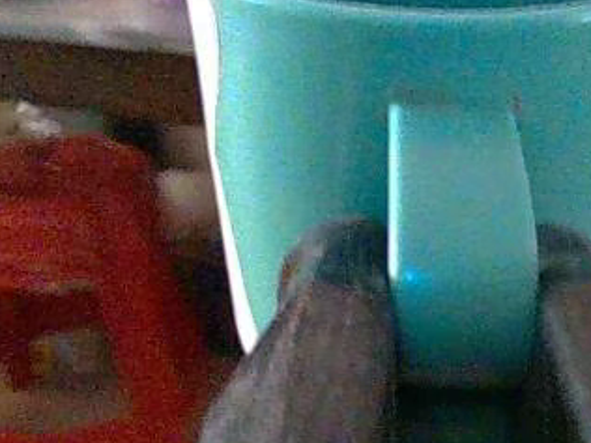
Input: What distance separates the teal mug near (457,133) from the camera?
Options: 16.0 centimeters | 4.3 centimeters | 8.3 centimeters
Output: 8.3 centimeters
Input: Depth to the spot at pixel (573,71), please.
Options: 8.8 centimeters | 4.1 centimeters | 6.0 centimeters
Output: 8.8 centimeters
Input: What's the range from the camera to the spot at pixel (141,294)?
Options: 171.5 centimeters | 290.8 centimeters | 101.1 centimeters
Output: 101.1 centimeters
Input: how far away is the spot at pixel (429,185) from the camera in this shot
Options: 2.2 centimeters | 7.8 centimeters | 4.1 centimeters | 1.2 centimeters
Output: 7.8 centimeters
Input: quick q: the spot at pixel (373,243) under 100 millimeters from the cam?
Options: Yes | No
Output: Yes
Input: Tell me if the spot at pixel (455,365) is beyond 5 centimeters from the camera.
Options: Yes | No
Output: Yes
